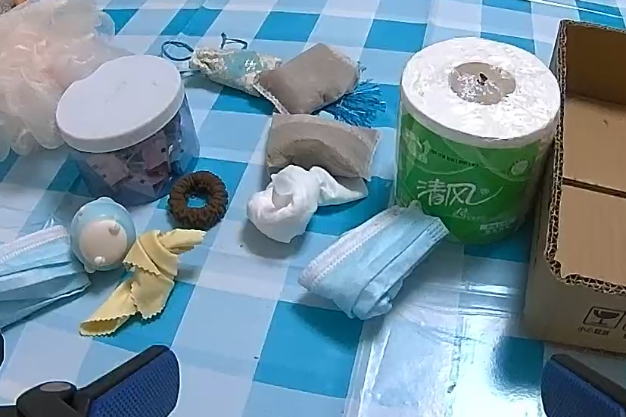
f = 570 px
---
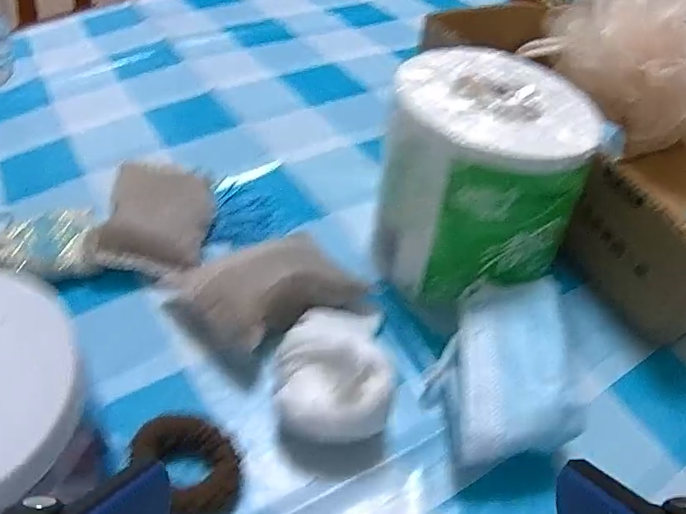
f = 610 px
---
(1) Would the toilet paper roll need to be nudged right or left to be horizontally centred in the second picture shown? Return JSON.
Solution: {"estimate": "left"}
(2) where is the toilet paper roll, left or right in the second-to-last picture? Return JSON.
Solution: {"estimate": "right"}
